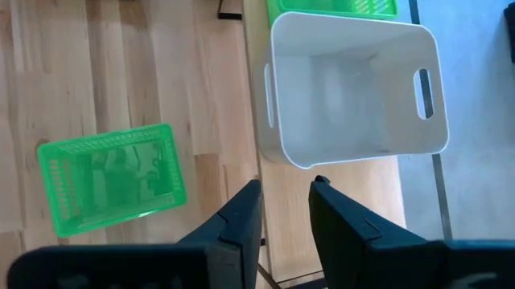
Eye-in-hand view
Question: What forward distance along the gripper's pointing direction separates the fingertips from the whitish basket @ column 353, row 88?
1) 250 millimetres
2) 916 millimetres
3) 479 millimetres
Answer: 1)

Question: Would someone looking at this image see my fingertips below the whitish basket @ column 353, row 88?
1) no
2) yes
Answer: 2)

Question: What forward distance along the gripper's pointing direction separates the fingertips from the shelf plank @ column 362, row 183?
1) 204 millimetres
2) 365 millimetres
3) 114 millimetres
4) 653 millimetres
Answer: 1)

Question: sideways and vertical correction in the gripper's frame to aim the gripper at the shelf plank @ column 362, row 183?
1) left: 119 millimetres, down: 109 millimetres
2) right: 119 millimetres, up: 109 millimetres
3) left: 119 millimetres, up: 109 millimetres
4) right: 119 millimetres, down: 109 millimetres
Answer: 4)

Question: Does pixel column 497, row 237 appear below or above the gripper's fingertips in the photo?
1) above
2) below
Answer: 2)

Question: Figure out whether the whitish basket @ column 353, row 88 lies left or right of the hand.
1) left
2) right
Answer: 2)

